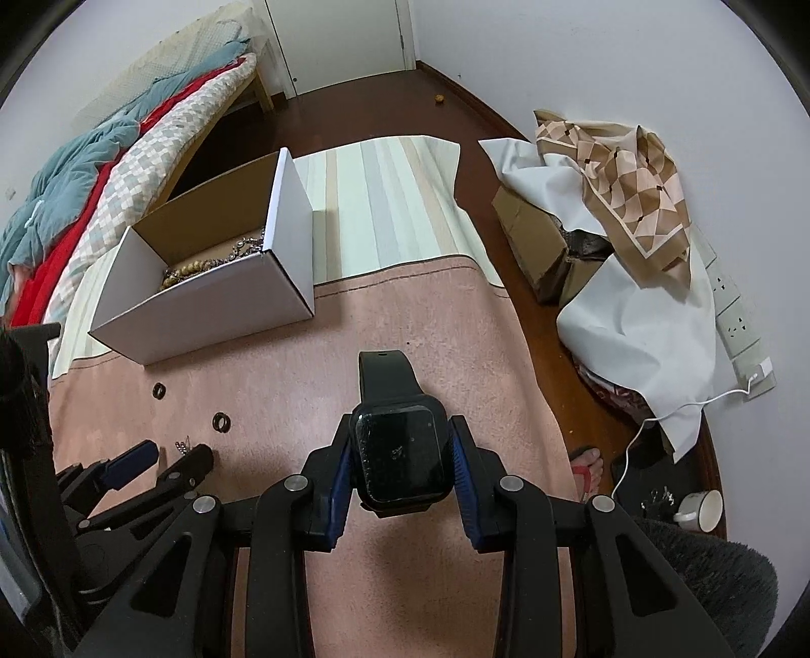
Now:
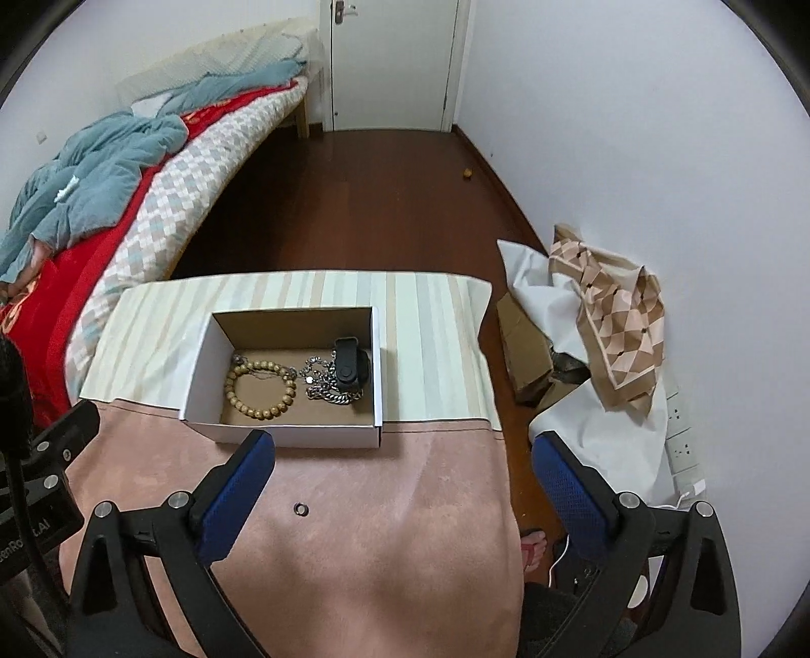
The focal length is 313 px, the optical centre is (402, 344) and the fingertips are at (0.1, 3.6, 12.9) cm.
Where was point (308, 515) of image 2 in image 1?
[229, 429]
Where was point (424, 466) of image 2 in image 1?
[381, 327]
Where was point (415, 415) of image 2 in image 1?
[364, 268]
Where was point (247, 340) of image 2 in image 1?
[175, 249]
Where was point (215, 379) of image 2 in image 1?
[138, 292]
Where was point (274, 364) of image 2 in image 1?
[199, 262]
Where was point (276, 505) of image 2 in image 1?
[196, 426]
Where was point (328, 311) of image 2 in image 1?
[234, 172]
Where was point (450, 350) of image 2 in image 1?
[405, 192]
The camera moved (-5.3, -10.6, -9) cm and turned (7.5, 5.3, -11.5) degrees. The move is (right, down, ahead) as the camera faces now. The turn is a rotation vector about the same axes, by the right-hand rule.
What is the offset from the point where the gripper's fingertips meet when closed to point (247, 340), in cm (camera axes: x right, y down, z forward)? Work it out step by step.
Same point in image 1: (175, 249)
Lens distortion: too large to triangulate
Depth ≈ 32.4 cm
Right of the camera ≈ -17.5 cm
Down from the camera ≈ -0.4 cm
From the fingertips = (right, down, depth) - fingertips = (-17.5, -0.4, 32.4) - (0.1, 3.6, 12.9) = (-17.6, -4.0, 19.5) cm
Between the fingers? no
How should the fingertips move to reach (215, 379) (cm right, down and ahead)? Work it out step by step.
Same point in image 1: (138, 292)
Lens distortion: too large to triangulate
Depth ≈ 28.7 cm
Right of the camera ≈ -19.7 cm
Down from the camera ≈ 3.8 cm
From the fingertips = (right, down, depth) - fingertips = (-19.7, 3.8, 28.7) - (0.1, 3.6, 12.9) = (-19.8, 0.2, 15.8) cm
Between the fingers? no
